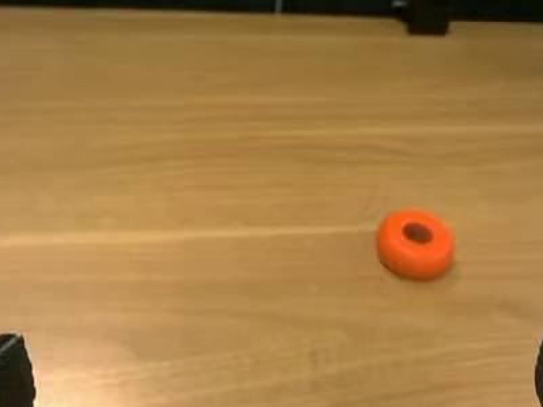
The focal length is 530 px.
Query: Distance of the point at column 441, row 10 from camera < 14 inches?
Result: No
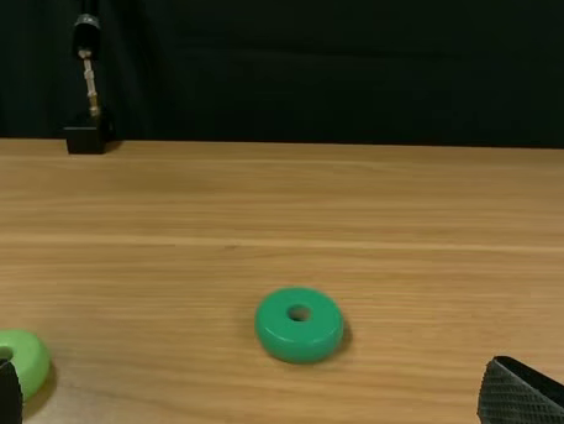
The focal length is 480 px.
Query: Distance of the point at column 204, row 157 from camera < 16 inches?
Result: No
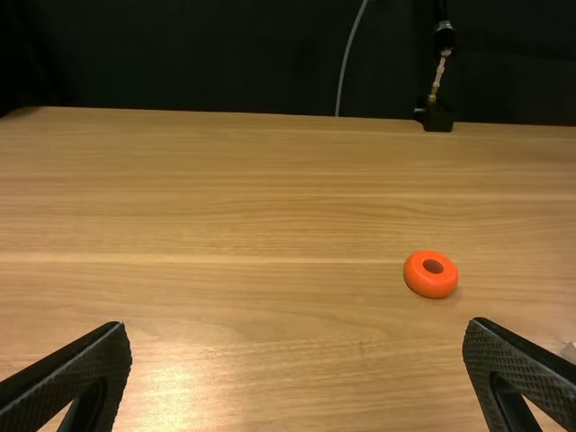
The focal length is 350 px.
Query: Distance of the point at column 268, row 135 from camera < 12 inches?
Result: No
